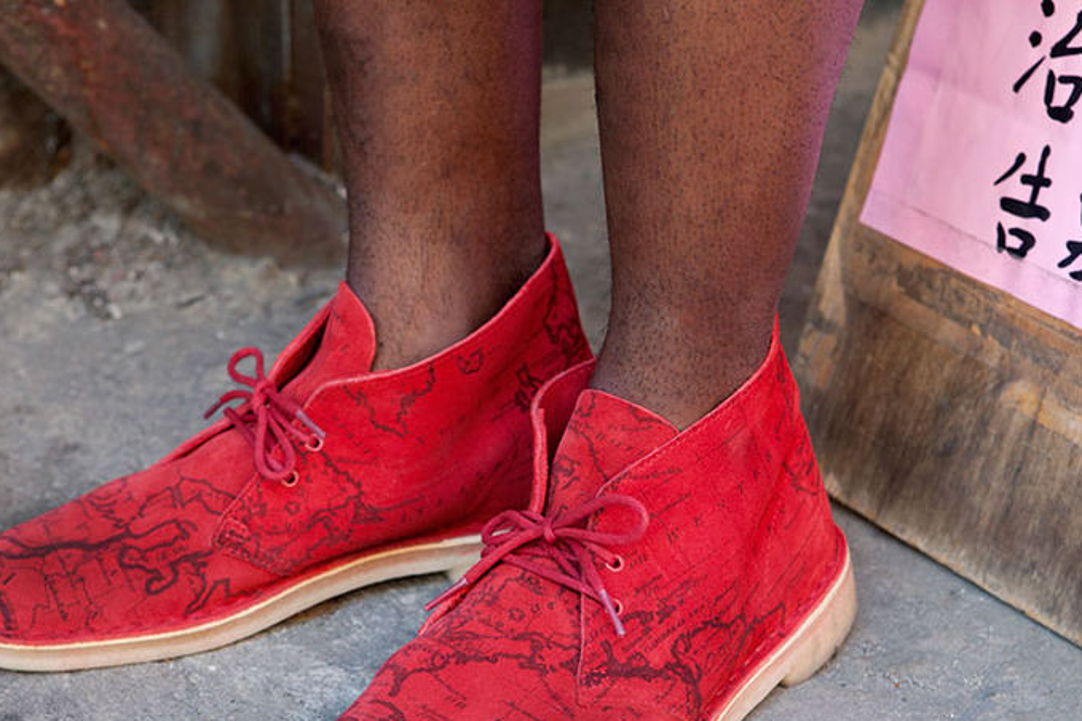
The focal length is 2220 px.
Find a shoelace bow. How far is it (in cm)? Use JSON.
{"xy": [557, 549], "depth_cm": 94.5}
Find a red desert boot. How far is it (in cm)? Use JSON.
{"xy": [275, 498], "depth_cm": 101.4}
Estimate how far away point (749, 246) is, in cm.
94.0
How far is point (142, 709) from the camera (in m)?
0.991
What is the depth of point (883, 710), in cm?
101.6
